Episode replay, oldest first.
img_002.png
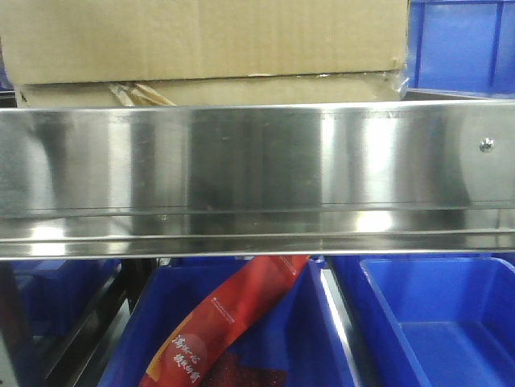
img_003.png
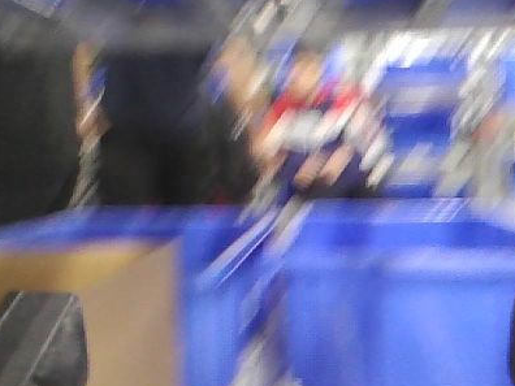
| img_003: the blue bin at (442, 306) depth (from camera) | 0.68 metres |
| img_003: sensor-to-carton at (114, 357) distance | 0.49 metres |
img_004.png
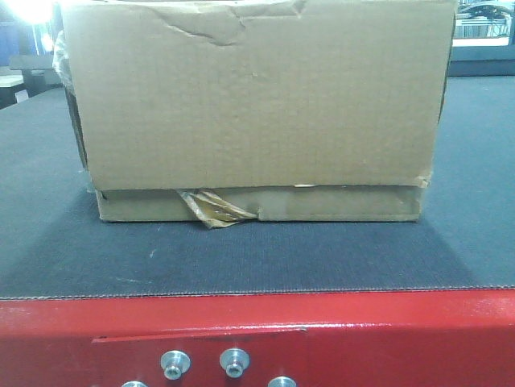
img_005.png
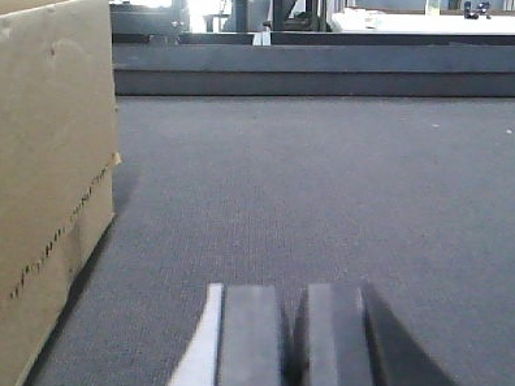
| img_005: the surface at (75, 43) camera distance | 0.43 metres |
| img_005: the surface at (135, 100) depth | 0.97 metres |
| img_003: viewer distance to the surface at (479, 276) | 0.66 metres |
